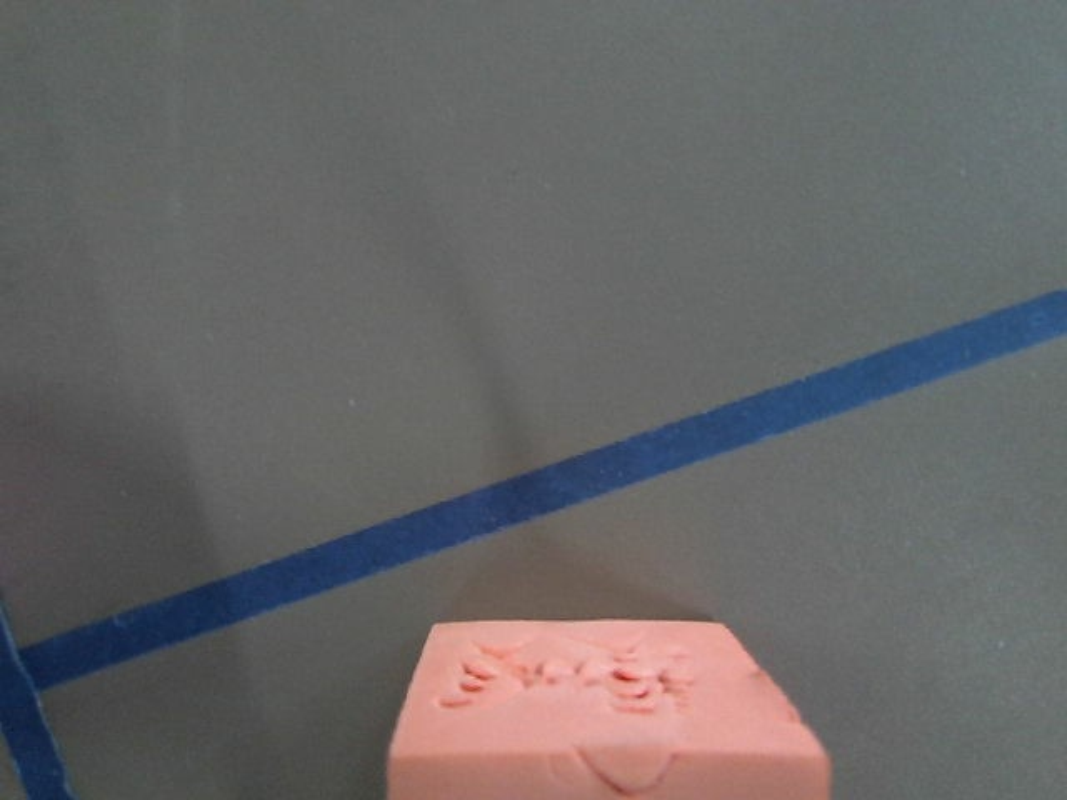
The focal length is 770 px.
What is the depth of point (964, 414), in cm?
16.7
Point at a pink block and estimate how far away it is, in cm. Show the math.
Position in the image: (606, 709)
Edge pixels: (402, 710), (794, 710)
Apparent size = 794 − 402 = 392 px
Real size ≈ 6.2 cm
Depth = focal length × real size ÷ apparent size = 770 × 6.2 ÷ 392 = 12.2 cm
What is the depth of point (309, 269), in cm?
16.0
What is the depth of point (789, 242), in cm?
16.5
